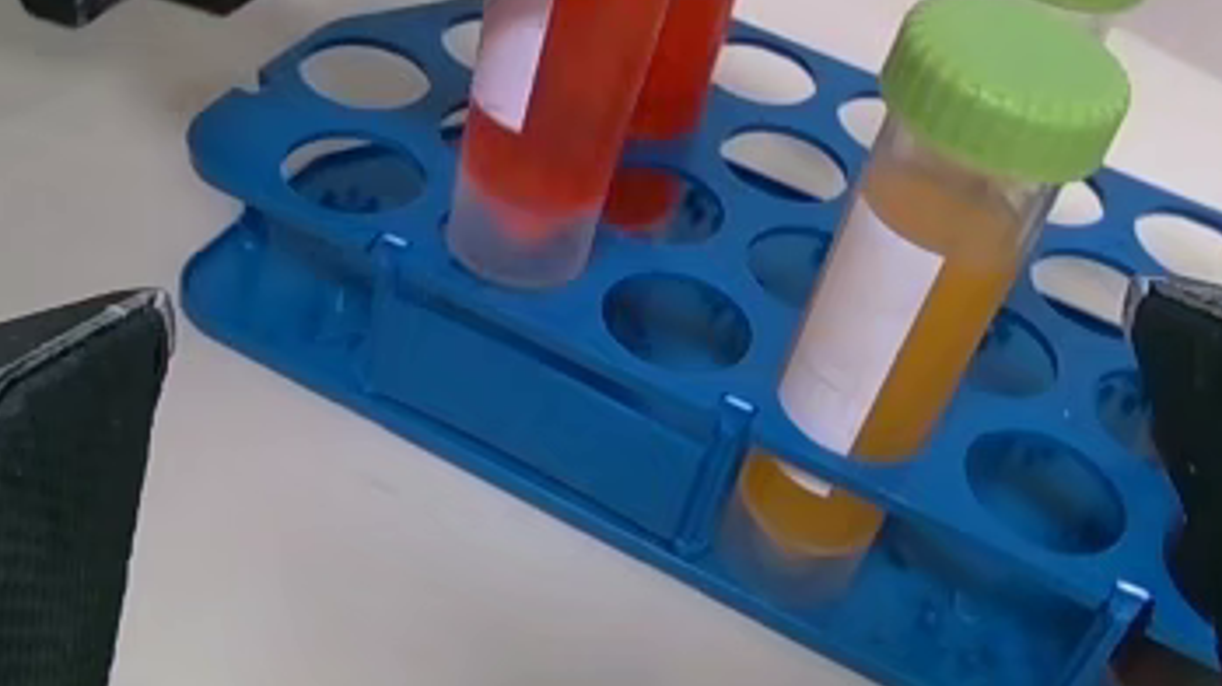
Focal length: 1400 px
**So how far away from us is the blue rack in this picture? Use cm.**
About 25.4 cm

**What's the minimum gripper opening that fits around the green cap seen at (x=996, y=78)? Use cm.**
About 3.3 cm

